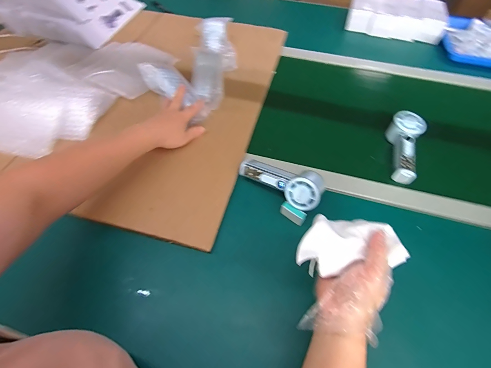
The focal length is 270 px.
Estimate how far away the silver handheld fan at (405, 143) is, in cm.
55.6
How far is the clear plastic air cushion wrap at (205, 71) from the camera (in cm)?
70.8
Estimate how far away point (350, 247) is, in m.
0.329
